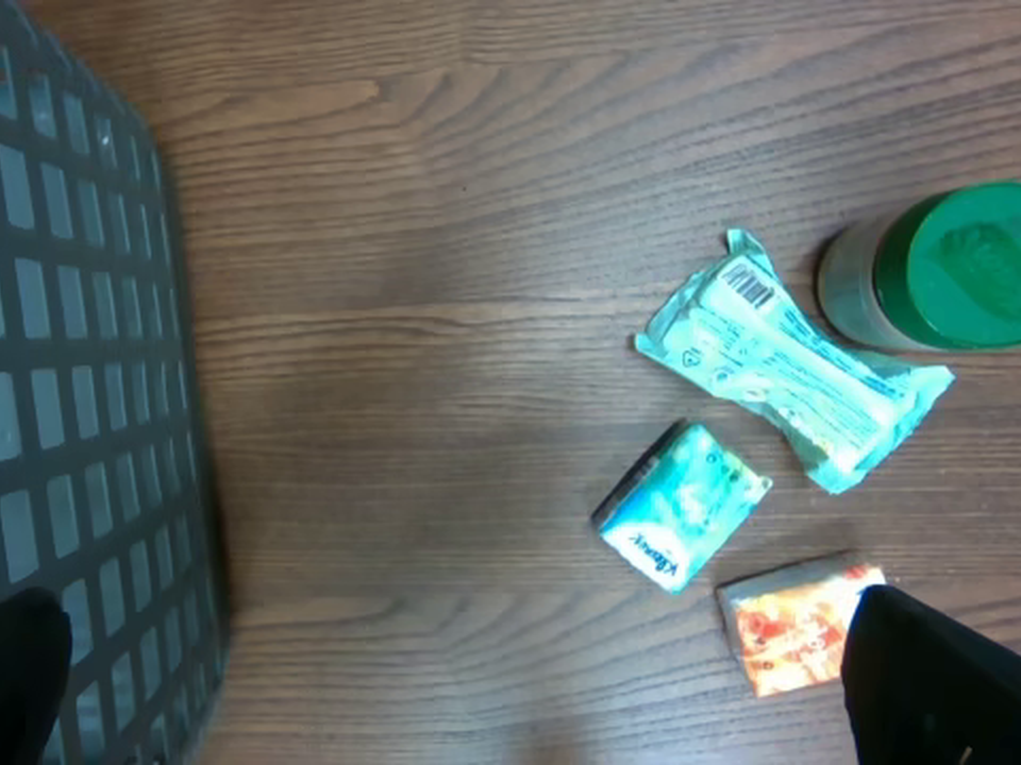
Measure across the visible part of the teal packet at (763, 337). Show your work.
Real size ≈ 12.4 cm
Edges: (688, 282), (903, 441)
Size in the image = √((903 - 688)² + (441 - 282)²) = 267 px
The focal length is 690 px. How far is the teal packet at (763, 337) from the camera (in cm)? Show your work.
Distance = focal length · real size / size in the image = 690 · 12.4 / 267 = 32.0 cm
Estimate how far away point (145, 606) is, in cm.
26.9
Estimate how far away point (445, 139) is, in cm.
36.8
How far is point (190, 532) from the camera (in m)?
0.332
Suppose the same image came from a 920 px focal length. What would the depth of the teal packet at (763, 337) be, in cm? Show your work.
Distance = focal length · real size / size in the image = 920 · 12.4 / 267 = 42.7 cm
